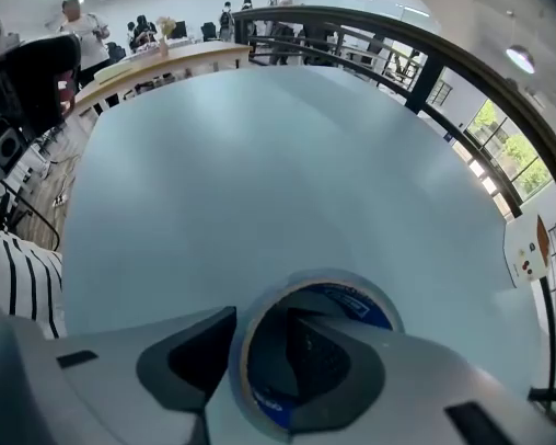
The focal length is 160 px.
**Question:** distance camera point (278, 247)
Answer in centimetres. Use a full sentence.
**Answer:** Measured from the camera, point (278, 247) is 14.5 centimetres away.

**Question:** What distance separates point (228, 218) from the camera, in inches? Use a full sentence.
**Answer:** From where the picture was taken, point (228, 218) is about 6.0 inches away.

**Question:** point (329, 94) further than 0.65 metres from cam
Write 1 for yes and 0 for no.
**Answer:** 0

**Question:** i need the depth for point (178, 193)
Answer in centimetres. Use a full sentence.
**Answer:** The depth of point (178, 193) is 15.8 centimetres.

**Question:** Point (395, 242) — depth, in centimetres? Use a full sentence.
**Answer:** The estimated depth of point (395, 242) from the camera is 16.3 centimetres.

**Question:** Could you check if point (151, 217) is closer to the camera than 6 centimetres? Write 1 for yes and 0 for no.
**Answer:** 0

